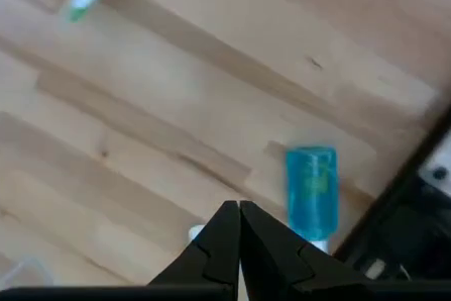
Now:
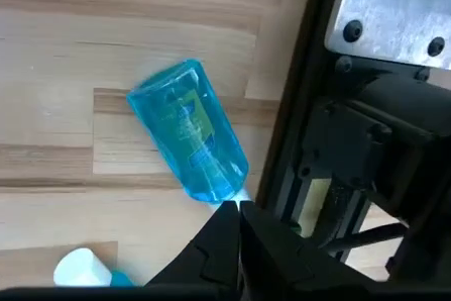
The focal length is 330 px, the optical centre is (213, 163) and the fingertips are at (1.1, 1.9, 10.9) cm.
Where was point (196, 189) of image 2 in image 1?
[297, 223]
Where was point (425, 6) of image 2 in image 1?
out of view
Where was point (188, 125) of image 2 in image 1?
[312, 182]
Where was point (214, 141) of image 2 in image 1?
[322, 198]
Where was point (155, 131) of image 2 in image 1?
[293, 176]
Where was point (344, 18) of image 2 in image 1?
[436, 163]
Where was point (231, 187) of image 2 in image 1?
[320, 232]
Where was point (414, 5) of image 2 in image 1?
out of view
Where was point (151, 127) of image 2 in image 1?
[292, 173]
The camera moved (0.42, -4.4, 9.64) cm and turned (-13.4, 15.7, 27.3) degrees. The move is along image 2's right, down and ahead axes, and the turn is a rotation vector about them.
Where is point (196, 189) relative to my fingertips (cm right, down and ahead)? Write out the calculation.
Match in image 1: (297, 223)
Lens distortion: small
With the camera's turn undone = (297, 223) rotated by (13.4, -15.7, -27.3) degrees = (207, 124)
Disparity in y = 124 - 189 = -65 px
Pixels from centre = 124 - 163 = -39 px
Depth = (focal length × move down - pixels from centre × move ahead) / disparity = (330 × (-4.4) - (-39) × 9.64) / (-65) = (-1452 - (-375.96)) / (-65) = -1076.04 / (-65) = 16.6 cm
Right of the camera = (x - centre x) × depth / focal length = (196 - 213) × 16.6 / 330 = -0.9 cm
Down from the camera = (y - centre y) × depth / focal length = (189 - 163) × 16.6 / 330 = 1.3 cm
Offset = (right, down, depth) - fingertips = (-0.9, 1.3, 16.6) - (1.1, 1.9, 10.9) = (-2.0, -0.6, 5.7) cm
Between the fingers? no
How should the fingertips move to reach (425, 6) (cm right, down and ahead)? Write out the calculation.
Match in image 1: out of view, so can't triangulate
Estimated depth ≈ 15.0 cm
Right of the camera ≈ 9.8 cm
Down from the camera ≈ -7.2 cm
Offset = (right, down, depth) - fingertips = (9.8, -7.2, 15.0) - (1.1, 1.9, 10.9) = (8.7, -9.1, 4.1) cm
Between the fingers? no
